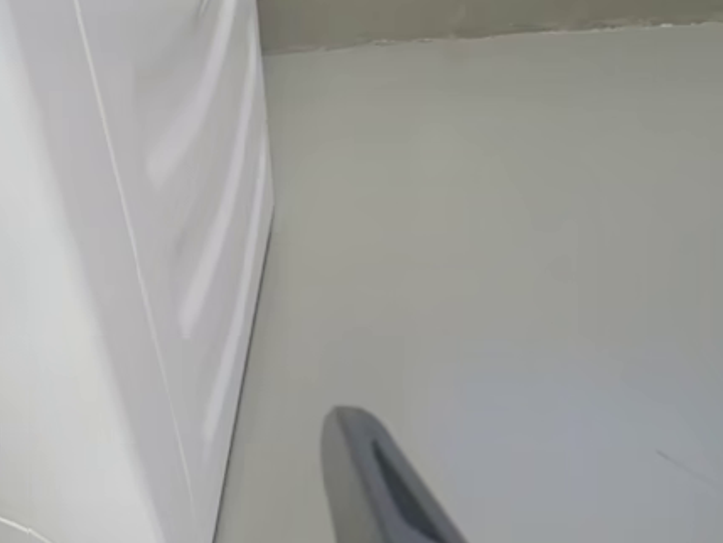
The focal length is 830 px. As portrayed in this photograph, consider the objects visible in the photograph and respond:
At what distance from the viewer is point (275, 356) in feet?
2.06

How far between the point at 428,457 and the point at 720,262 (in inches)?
11.21

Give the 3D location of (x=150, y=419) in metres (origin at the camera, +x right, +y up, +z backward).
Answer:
(-0.090, -0.065, -0.354)

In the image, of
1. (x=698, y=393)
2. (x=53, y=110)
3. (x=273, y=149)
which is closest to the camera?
(x=53, y=110)

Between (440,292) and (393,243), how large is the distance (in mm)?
71

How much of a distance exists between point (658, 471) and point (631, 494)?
0.03 metres

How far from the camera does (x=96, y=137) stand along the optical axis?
277 millimetres

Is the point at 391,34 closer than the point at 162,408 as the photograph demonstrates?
No

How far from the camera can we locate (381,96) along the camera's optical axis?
0.92m

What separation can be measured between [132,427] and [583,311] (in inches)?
16.37

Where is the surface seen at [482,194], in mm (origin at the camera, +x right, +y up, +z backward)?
(101, 66, -773)

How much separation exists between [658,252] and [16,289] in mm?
550

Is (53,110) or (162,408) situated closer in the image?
(53,110)

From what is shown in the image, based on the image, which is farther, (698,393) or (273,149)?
(273,149)

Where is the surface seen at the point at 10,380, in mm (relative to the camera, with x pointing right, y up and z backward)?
(-135, -43, -306)

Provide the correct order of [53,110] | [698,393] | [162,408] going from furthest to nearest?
[698,393], [162,408], [53,110]

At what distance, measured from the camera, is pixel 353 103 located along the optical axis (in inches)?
35.78

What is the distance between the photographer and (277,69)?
973 millimetres

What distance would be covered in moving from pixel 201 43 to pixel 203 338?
0.532ft

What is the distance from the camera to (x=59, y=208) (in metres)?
0.25

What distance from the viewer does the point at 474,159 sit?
81.6cm

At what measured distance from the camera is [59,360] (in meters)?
0.30

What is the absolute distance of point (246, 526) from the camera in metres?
0.52
